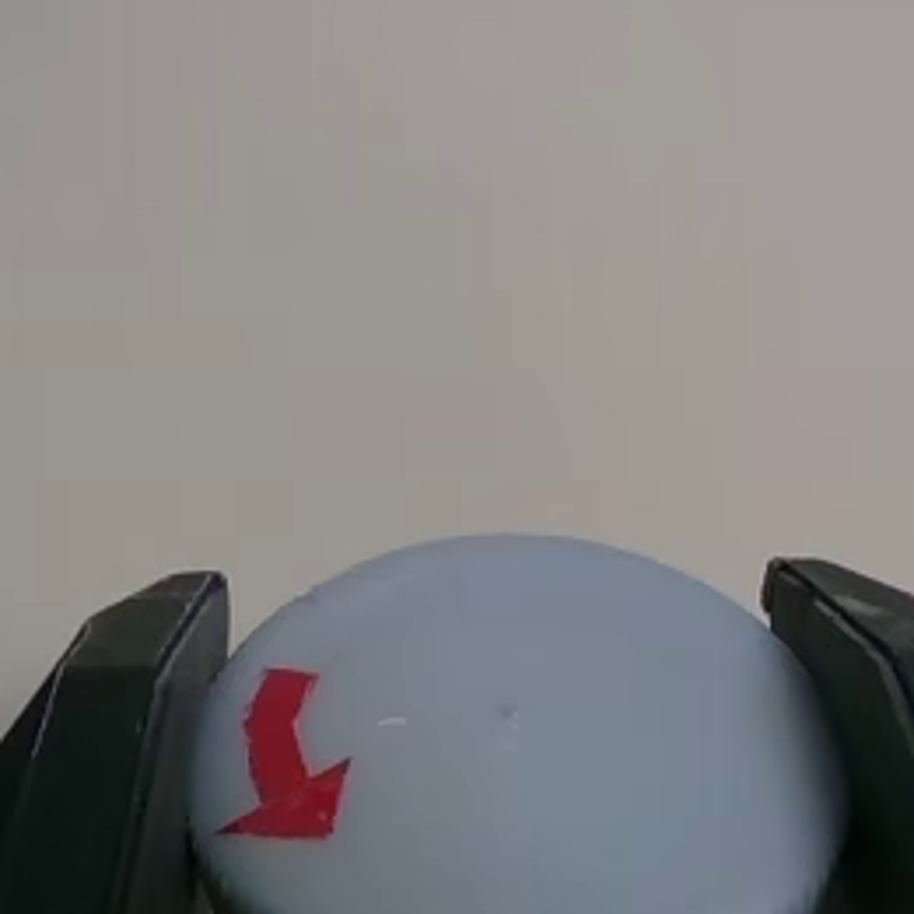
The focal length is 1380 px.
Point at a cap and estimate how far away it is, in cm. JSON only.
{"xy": [513, 796], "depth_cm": 9.6}
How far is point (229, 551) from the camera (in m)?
0.201
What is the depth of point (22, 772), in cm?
9.1
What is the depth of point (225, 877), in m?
0.094
